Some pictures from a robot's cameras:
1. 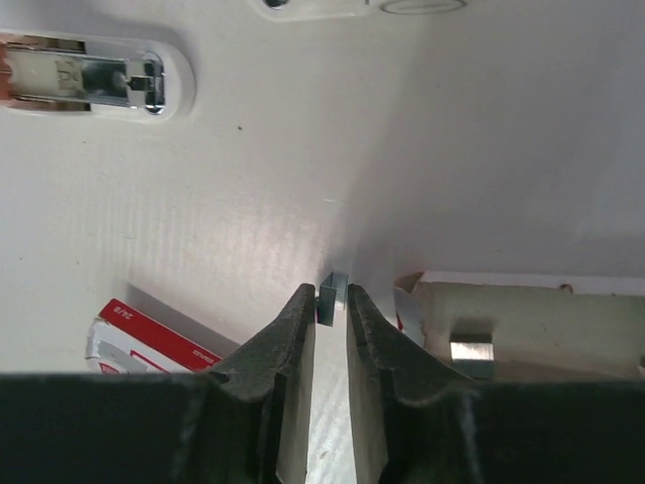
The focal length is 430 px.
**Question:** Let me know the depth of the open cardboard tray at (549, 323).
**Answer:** The open cardboard tray at (549, 323) sits about 12.6 centimeters away.

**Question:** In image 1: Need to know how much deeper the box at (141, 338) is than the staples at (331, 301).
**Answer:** Looks like 2.5 centimeters.

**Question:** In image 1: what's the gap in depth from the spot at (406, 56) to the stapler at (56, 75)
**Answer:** Something like 2.7 centimeters.

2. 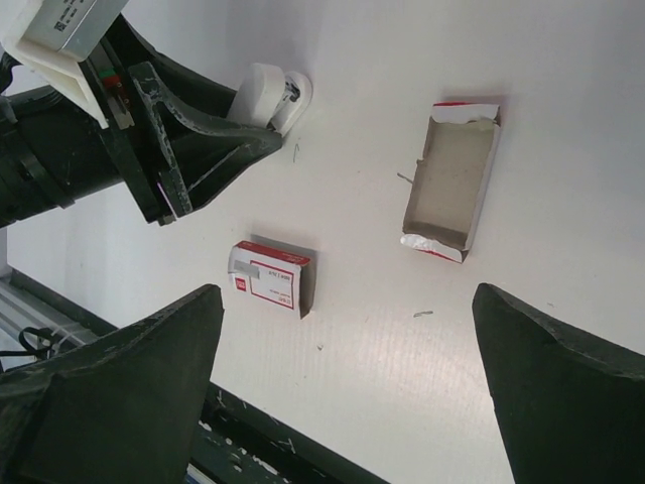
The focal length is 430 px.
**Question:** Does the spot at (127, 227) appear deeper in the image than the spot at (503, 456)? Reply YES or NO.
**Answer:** YES

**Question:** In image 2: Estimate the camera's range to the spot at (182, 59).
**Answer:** About 37.1 centimeters.

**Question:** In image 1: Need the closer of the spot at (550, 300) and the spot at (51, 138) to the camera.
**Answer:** Should be the spot at (550, 300).

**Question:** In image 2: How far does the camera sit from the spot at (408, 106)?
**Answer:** It's roughly 24.4 centimeters from the lens.

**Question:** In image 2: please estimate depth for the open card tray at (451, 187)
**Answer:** The open card tray at (451, 187) sits about 23.0 centimeters away.

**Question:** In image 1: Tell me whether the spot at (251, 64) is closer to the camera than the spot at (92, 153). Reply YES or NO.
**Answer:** YES

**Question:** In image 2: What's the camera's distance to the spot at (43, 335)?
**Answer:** Around 54.2 centimeters.

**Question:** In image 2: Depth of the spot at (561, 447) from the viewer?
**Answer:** About 8.5 centimeters.

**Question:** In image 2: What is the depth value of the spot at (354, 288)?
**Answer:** Its depth is about 27.6 centimeters.

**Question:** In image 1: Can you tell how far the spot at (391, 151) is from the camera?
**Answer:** Its depth is about 13.1 centimeters.

